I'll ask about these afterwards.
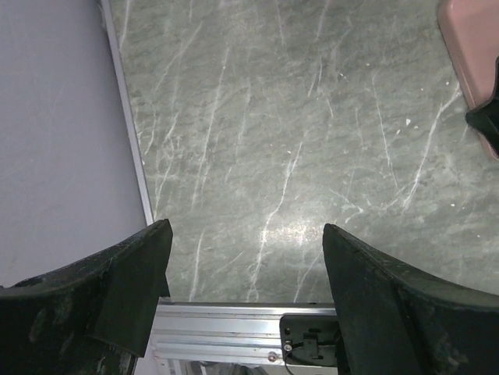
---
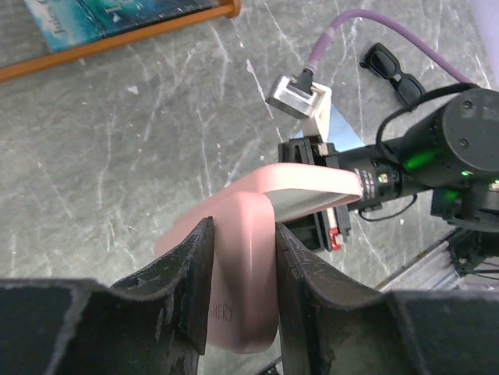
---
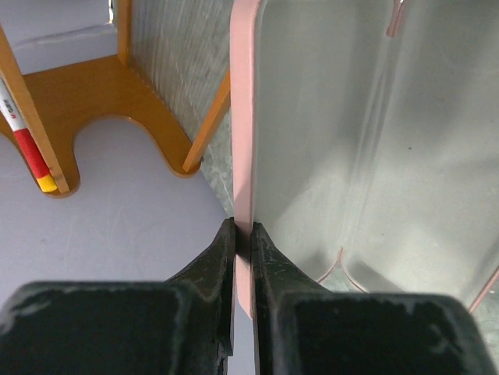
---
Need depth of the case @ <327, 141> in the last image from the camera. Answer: ~17.8 centimeters
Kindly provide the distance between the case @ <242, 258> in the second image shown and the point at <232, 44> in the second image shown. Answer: ~41.9 centimeters
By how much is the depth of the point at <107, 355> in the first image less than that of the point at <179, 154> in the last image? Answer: 30.5 centimeters
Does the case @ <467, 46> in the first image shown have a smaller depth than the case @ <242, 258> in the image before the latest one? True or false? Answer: False
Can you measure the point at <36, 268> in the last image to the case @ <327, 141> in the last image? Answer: ~35.2 centimeters
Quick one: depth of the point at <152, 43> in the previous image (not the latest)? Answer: ~42.1 centimeters
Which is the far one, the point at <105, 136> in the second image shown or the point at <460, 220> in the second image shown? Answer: The point at <105, 136> in the second image shown
